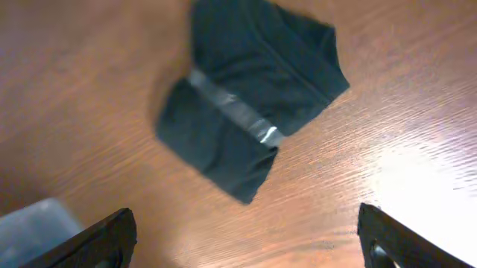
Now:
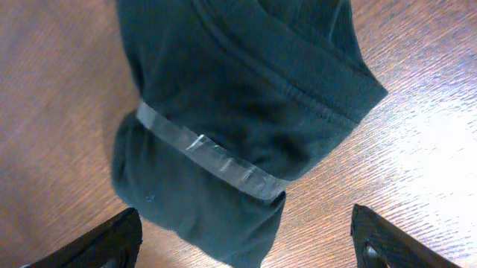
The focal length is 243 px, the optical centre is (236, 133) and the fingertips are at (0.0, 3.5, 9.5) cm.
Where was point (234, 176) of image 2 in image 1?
[248, 124]
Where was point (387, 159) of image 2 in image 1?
[348, 138]
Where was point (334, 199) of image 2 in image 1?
[310, 164]
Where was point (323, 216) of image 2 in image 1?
[300, 176]
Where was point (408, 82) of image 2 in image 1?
[366, 87]
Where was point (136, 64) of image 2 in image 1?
[195, 46]
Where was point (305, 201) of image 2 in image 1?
[290, 163]
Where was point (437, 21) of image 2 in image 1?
[386, 53]
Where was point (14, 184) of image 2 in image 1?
[68, 124]
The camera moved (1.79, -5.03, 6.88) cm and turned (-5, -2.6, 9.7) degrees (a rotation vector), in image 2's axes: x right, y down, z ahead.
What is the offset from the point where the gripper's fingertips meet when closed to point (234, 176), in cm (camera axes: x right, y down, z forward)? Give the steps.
Match in image 1: (248, 124)
Lens distortion: small
Corrected for the turn = (248, 124) rotated by (5, 2.6, -9.7) degrees = (256, 100)
Parallax in y = 100 − 176 = -76 px
Pixels from centre = 100 − 133 = -33 px
Depth = (focal length × move down − pixels from centre × move ahead) / parallax = (243 × (-5.03) − (-33) × 6.88) / (-76) = (-1222.29 − (-227.04)) / (-76) = -995.25 / (-76) = 13.1 cm
Right of the camera = (x − centre x) × depth / focal length = (234 − 236) × 13.1 / 243 = -0.1 cm
Down from the camera = (y − centre y) × depth / focal length = (176 − 133) × 13.1 / 243 = 2.3 cm
From the fingertips = (right, down, depth) − fingertips = (-0.1, 2.3, 13.1) − (0.0, 3.5, 9.5) = (-0.1, -1.2, 3.6) cm
Would closing now pinch that exact spot? no
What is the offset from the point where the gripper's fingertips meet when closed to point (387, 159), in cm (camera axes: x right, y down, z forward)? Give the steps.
Match in image 1: (348, 138)
Lens distortion: small
Corrected for the turn = (348, 138) rotated by (5, 2.6, -9.7) degrees = (360, 96)
Parallax in y = 96 − 159 = -63 px
Pixels from centre = 96 − 133 = -37 px
Depth = (focal length × move down − pixels from centre × move ahead) / parallax = (243 × (-5.03) − (-37) × 6.88) / (-63) = (-1222.29 − (-254.56)) / (-63) = -967.73 / (-63) = 15.4 cm
Right of the camera = (x − centre x) × depth / focal length = (387 − 236) × 15.4 / 243 = 9.6 cm
Down from the camera = (y − centre y) × depth / focal length = (159 − 133) × 15.4 / 243 = 1.6 cm
From the fingertips = (right, down, depth) − fingertips = (9.6, 1.6, 15.4) − (0.0, 3.5, 9.5) = (9.6, -1.9, 5.9) cm
Would closing now pinch that exact spot? no
